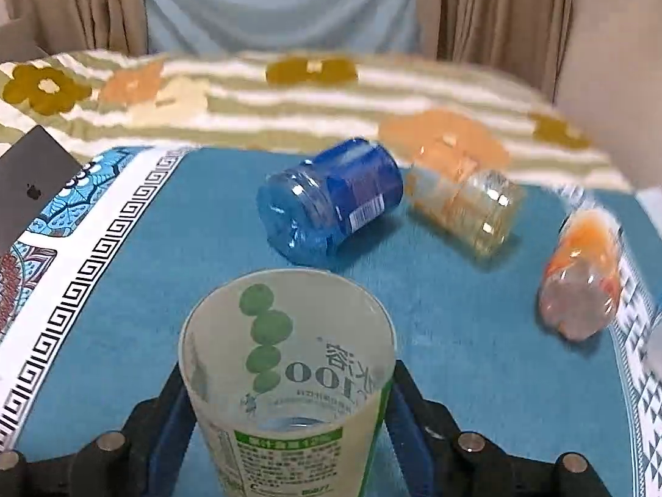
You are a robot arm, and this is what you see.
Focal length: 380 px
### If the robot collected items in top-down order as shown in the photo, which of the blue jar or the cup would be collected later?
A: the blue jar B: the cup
B: the cup

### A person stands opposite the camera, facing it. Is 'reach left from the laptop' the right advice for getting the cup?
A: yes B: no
A: yes

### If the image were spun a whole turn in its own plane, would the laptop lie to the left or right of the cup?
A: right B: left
B: left

